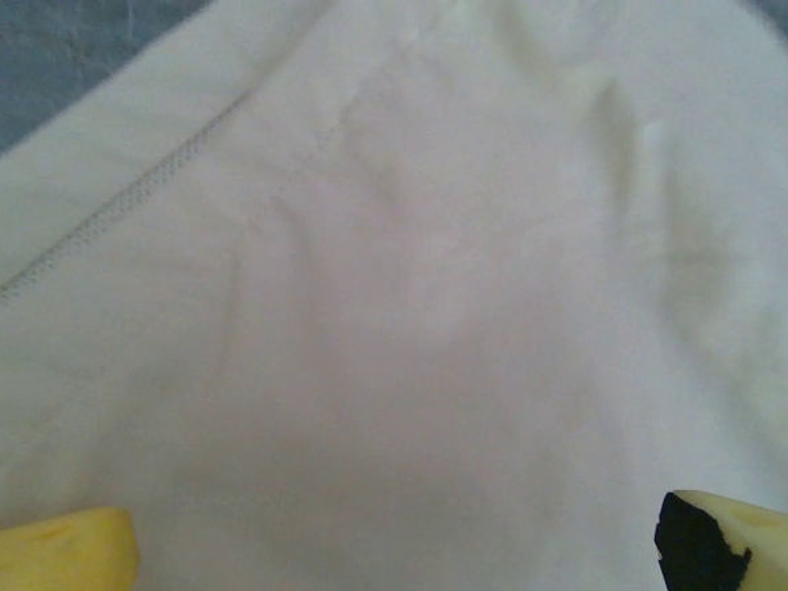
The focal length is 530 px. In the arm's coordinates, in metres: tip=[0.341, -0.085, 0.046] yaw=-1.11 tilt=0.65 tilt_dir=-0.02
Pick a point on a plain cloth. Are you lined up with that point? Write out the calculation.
Plain cloth: pixel (407, 310)
Where the gripper would land if it went straight down: (348, 486)
Gap right in the image ≈ 0.016 m
Gap up in the image ≈ 0.043 m
Image right, in the arm's axes = (cos(yaw), sin(yaw)) = (cos(-1.11), sin(-1.11)) = (0.445, -0.896)
Image up, in the arm's axes = (-sin(yaw), cos(yaw)) = (0.896, 0.445)
Move = gap right * image right + gap up * image up = 0.016 * (0.445, -0.896) + 0.043 * (0.896, 0.445) = (0.046, 0.005) m
Goal = tip + move = (0.341, -0.085) + (0.046, 0.005) = (0.387, -0.080) m
Length of the move = sqrt(0.046^2 + 0.005^2) = 0.046 m
Lined up (within 0.02 m)? 0.046 >= 0.02, so no
